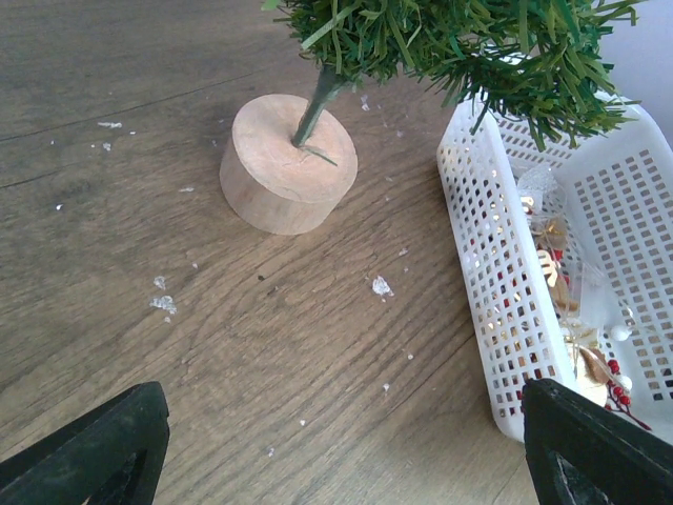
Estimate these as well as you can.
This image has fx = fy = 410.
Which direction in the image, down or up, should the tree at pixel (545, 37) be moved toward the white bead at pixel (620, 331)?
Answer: Down
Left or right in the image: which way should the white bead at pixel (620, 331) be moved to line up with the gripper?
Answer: Left
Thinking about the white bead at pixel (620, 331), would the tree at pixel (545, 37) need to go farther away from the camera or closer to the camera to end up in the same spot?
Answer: Farther
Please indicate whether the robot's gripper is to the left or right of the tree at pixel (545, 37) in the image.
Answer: Left
